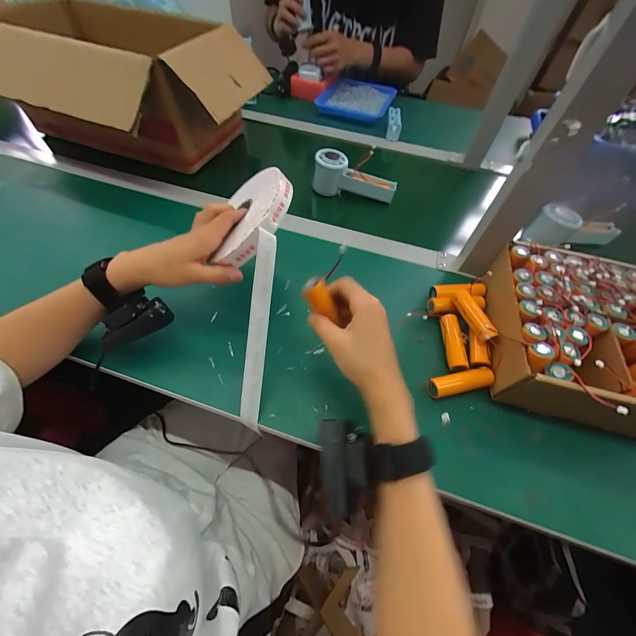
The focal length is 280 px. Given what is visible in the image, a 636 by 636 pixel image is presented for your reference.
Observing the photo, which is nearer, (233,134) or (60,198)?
(60,198)

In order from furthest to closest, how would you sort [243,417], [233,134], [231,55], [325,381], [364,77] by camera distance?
[364,77], [233,134], [231,55], [325,381], [243,417]

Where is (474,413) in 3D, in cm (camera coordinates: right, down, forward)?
(17.3, 10.6, 31.2)

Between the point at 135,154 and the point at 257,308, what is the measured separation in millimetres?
487

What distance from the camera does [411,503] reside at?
0.676ft

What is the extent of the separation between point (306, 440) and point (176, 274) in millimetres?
213

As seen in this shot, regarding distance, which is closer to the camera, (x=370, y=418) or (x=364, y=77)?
(x=370, y=418)

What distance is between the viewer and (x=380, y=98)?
76.0 centimetres

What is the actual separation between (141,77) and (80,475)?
0.512 meters

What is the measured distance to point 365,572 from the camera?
0.573 metres

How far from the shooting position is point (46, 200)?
1.540 feet

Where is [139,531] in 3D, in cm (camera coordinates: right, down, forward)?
(-11.9, 14.3, 18.4)

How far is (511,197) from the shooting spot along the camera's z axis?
33.1 centimetres

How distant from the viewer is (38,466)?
0.185 meters

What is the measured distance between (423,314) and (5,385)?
0.459 m

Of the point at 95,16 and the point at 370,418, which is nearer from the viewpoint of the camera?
the point at 370,418

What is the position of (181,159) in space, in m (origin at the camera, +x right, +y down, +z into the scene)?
(-0.245, -0.284, 0.509)

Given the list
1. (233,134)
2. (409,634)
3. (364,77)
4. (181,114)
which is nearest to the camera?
(409,634)

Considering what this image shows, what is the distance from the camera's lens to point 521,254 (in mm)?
359

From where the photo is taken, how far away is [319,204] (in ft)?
1.861

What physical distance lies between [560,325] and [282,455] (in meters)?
0.444

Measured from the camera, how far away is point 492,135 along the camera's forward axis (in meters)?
0.570

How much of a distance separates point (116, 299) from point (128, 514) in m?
0.193
